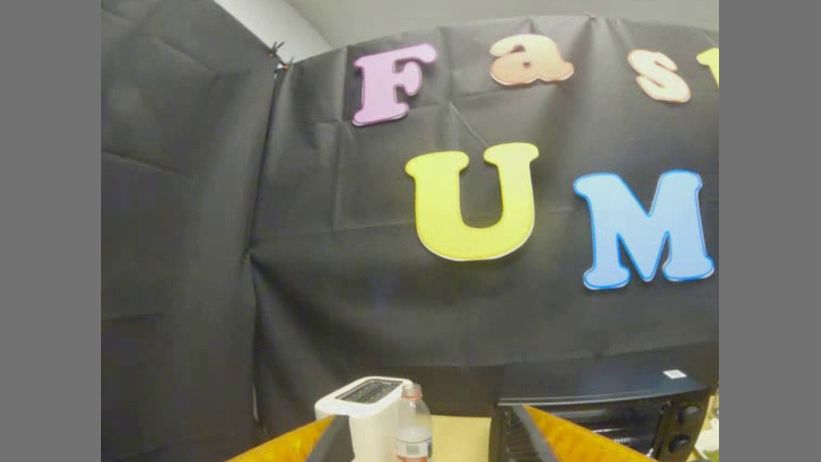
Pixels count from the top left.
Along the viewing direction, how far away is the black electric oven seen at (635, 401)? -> 36.9 centimeters
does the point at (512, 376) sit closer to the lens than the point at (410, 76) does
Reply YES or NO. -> YES
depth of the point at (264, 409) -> 89.0 centimeters
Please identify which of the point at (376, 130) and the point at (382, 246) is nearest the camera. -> The point at (382, 246)
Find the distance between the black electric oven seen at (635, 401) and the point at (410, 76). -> 120.3 centimeters
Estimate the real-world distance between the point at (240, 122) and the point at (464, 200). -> 77.8 centimeters
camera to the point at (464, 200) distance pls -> 90.3 centimeters
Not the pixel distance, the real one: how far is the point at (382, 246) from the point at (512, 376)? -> 50.5 centimeters
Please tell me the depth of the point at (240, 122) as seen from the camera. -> 101.3 centimeters
